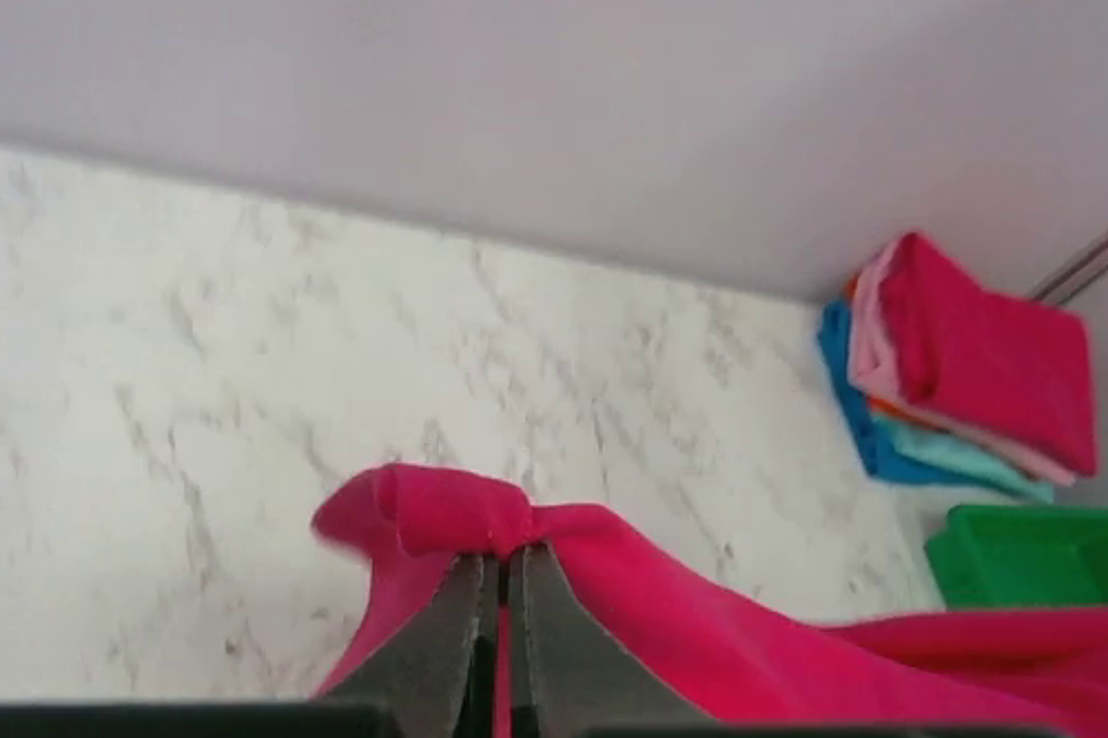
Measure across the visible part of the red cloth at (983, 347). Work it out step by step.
Actual size ~ 24.5 cm
Edge pixels: (879, 304), (1094, 394)
Size in pixels = sqrt((1094 - 879)**2 + (394 - 304)**2) = 233 px
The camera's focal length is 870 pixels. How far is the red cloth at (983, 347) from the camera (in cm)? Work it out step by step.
Distance from the camera = focal length * actual size / size in pixels = 870 * 24.5 / 233 = 91.5 cm
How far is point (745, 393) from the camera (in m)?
0.874
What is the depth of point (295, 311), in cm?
73.2
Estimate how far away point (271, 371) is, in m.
0.694
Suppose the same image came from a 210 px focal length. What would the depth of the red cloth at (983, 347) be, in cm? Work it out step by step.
Distance from the camera = focal length * actual size / size in pixels = 210 * 24.5 / 233 = 22.1 cm
